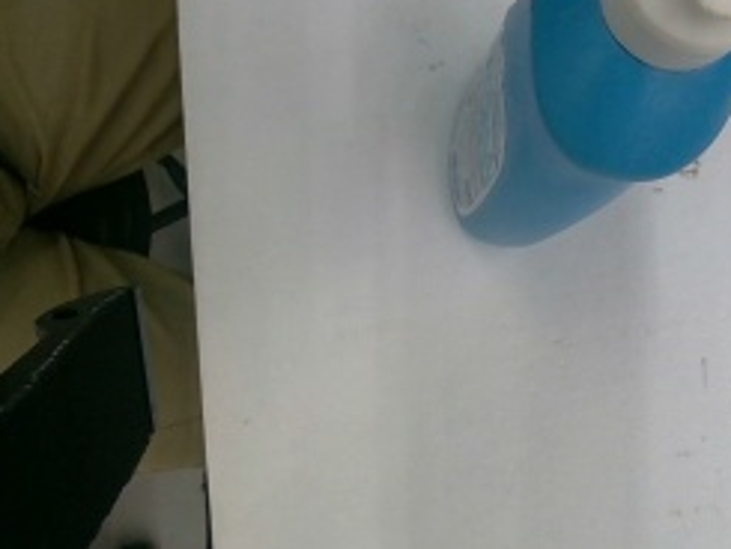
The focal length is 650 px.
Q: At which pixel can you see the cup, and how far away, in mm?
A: Can't see any cup.
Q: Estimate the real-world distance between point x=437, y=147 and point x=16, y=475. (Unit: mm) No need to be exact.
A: 261
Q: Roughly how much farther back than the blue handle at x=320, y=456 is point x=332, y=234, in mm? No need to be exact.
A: Not in this picture.
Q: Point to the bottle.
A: x=583, y=91
